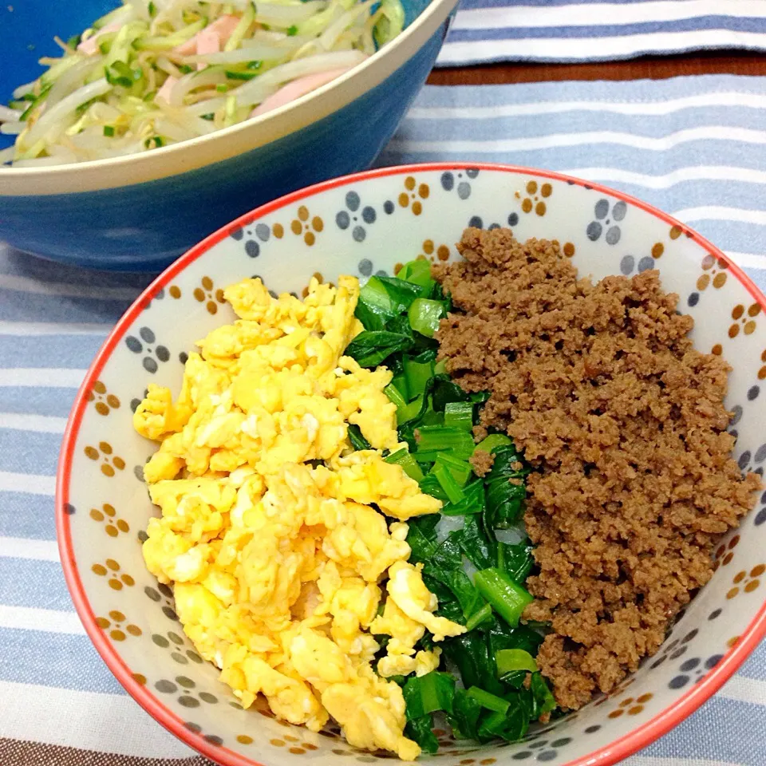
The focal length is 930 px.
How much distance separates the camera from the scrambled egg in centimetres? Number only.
20.2
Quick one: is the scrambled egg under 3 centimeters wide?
no
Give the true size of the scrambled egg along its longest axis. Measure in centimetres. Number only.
10.8
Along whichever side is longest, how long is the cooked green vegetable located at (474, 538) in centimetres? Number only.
11.1
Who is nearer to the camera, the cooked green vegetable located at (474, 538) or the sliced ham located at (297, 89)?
cooked green vegetable
